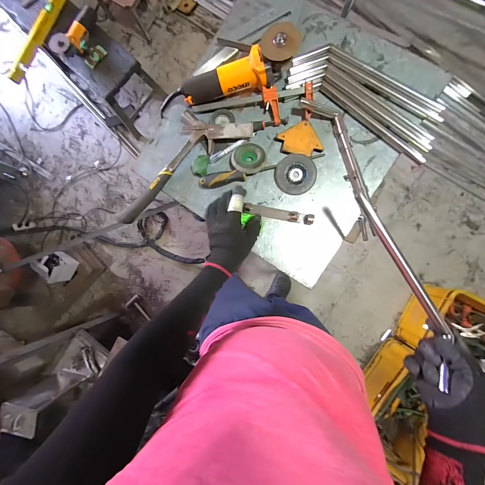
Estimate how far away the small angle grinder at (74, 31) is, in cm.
108.3
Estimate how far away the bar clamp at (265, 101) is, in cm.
54.7
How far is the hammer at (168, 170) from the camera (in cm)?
56.6
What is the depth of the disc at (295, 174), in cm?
54.3
